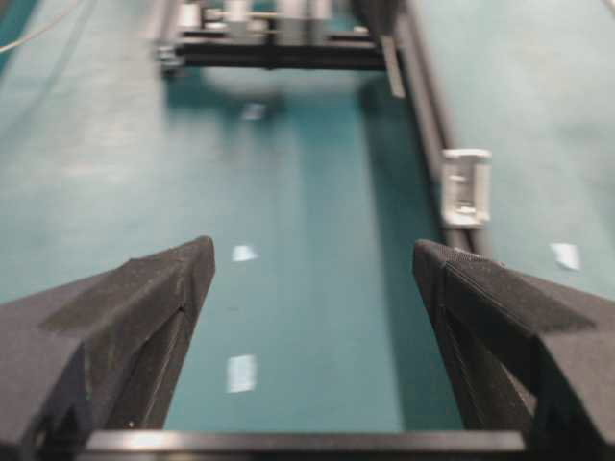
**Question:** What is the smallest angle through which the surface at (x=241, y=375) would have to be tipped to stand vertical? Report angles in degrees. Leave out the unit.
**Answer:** 89

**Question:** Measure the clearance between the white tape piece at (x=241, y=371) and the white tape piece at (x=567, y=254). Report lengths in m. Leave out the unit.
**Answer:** 0.176

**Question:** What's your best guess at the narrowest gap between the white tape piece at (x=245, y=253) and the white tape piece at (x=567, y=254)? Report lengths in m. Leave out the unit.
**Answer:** 0.164

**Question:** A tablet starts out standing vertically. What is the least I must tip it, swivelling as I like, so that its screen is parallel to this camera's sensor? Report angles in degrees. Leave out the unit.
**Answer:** 48

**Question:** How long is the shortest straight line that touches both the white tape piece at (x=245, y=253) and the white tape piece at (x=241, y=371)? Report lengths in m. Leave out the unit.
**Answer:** 0.058

